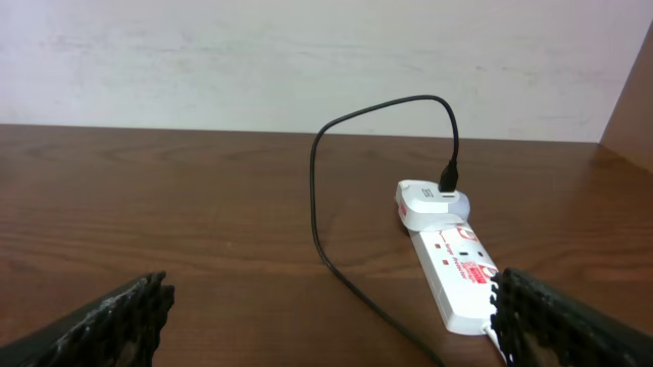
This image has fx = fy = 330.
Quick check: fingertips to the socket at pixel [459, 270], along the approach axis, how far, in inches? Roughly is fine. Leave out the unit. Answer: 6
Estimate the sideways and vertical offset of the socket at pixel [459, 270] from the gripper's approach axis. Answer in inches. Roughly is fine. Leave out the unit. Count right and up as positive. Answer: (5, -5)
